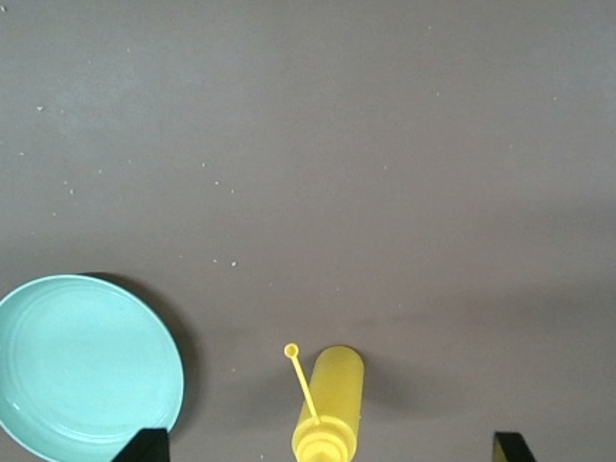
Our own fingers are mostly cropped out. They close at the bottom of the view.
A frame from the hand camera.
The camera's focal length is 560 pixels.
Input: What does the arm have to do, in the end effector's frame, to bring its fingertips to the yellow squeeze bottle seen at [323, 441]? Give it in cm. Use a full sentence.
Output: The fingertips will meet the yellow squeeze bottle seen at [323, 441] after a gripper-frame move of 2.2 cm left, 10.5 cm down and 21.4 cm forward.
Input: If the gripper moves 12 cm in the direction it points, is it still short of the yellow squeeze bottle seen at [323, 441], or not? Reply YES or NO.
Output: YES
